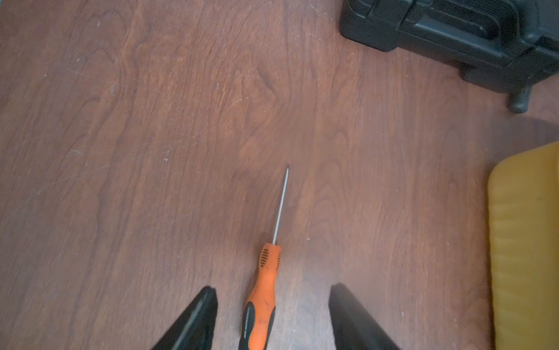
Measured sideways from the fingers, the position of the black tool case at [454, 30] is 7.1 in right.
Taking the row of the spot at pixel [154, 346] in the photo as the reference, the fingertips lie above it.
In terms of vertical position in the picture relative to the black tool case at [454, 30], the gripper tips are further down.
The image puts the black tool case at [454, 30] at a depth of 7.7 in.
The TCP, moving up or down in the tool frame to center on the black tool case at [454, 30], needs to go 4.9 in up.
